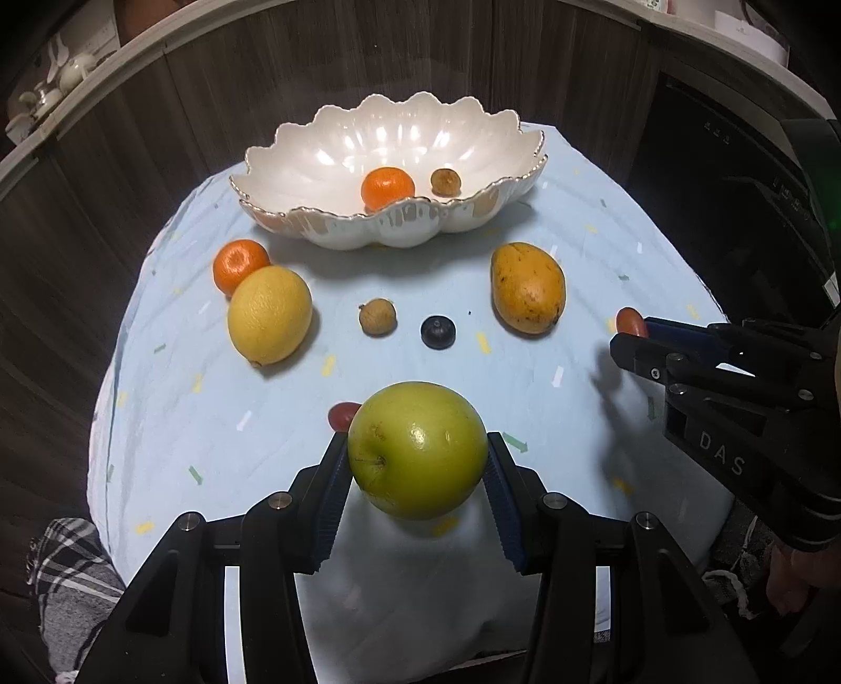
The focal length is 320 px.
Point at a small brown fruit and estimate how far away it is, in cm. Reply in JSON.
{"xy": [378, 317], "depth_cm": 19.3}
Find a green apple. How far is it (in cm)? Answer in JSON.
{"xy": [416, 440], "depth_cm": 9.0}
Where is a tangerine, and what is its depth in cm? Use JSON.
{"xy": [387, 183], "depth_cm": 23.6}
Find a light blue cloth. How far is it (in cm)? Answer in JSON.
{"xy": [191, 428], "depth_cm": 17.3}
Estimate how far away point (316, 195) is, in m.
0.290
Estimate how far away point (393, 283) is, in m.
0.228
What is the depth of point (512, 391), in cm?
17.9
